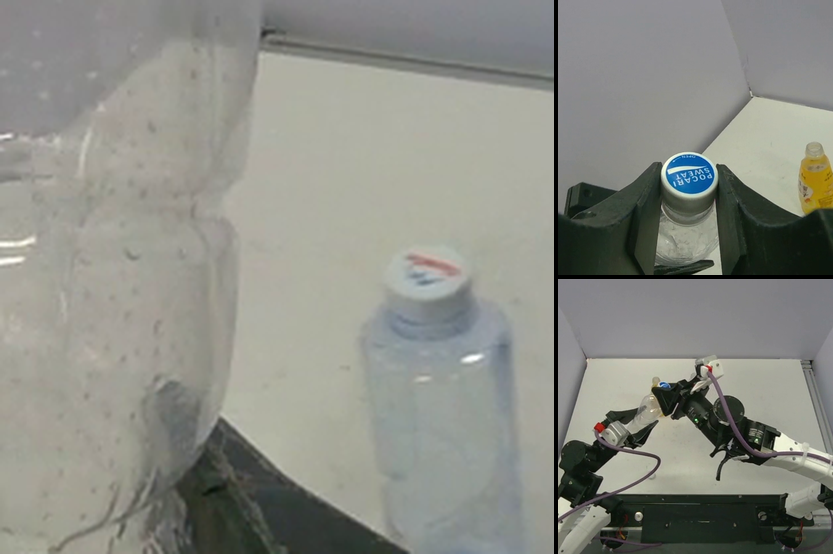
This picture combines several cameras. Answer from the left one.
Pixel (x=454, y=38) from pixel (x=308, y=175), distance?
A. 229 mm
B. 153 mm
A.
From this vantage point, how far off is pixel (x=380, y=393)?
A. 478 mm
B. 869 mm
A.
How far off is pixel (x=46, y=171) from whoever took this picture?
A. 223 mm
B. 104 mm
B.
How far back from the lens is pixel (x=75, y=274)?
A. 49 mm
B. 105 mm
C. 227 mm
D. 491 mm
B.
Using depth, how far is pixel (x=75, y=274) from pixel (x=46, y=171)? A rough figure will do.
10 mm
Are the camera and pixel (x=314, y=3) separated by more than 3000 mm?
A. No
B. Yes
A.
Quick one: depth of pixel (x=308, y=175)?
A. 848 mm
B. 1404 mm
A.
